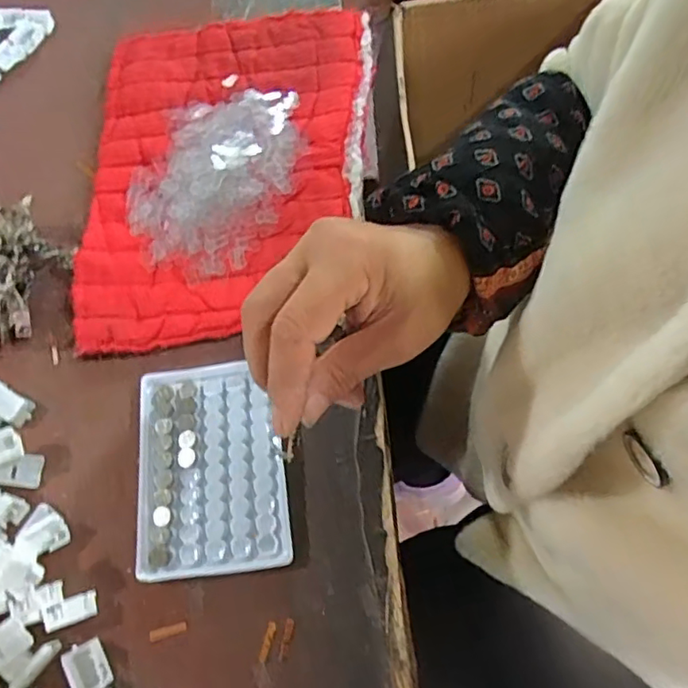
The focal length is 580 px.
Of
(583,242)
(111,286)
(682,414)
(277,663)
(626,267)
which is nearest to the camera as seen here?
(682,414)

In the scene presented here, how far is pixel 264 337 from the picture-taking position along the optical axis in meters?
0.252

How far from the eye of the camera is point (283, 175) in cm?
44.7

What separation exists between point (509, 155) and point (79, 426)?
1.057 feet

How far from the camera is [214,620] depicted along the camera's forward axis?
336 mm

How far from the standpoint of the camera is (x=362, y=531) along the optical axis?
1.141ft

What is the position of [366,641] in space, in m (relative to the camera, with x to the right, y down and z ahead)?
(0.013, 0.166, 0.323)

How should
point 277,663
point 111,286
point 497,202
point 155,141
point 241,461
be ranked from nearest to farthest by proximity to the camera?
1. point 497,202
2. point 277,663
3. point 241,461
4. point 111,286
5. point 155,141

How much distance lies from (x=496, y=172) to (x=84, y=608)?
0.334m

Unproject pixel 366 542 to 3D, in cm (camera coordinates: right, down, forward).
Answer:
(1.3, 11.8, 34.5)

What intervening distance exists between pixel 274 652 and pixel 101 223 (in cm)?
32.7

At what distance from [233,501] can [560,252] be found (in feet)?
0.779

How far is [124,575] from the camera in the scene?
1.159ft

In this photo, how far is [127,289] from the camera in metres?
0.423

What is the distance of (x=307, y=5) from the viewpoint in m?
0.535

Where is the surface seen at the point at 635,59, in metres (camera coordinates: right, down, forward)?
(0.119, -0.116, 0.237)

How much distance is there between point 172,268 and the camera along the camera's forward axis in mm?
426

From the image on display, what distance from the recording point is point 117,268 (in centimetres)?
42.9

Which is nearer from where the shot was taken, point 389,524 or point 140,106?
point 389,524

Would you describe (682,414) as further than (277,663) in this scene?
No

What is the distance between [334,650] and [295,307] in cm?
20.6

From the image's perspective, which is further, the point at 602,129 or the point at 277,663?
the point at 277,663

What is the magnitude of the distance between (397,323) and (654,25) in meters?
0.154
